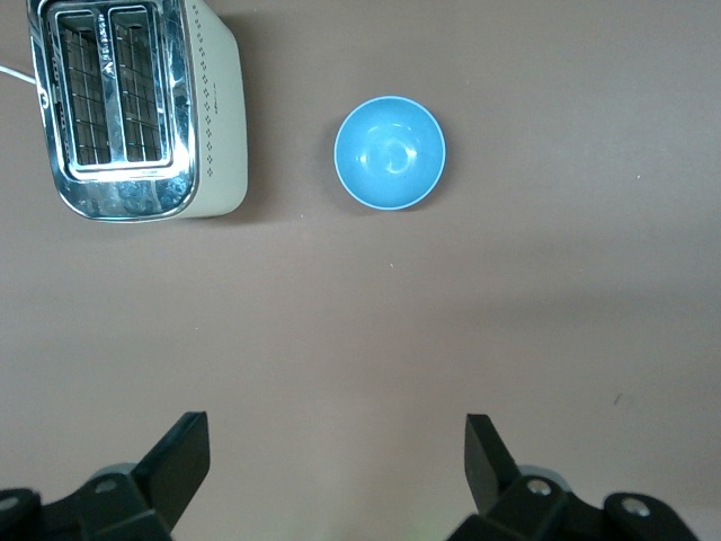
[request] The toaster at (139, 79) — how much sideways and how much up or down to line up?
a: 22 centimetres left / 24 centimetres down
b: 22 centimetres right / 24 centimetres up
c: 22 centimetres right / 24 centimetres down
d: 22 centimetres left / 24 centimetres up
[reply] d: 22 centimetres left / 24 centimetres up
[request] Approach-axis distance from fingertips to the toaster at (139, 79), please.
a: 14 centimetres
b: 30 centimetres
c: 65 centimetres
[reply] b: 30 centimetres
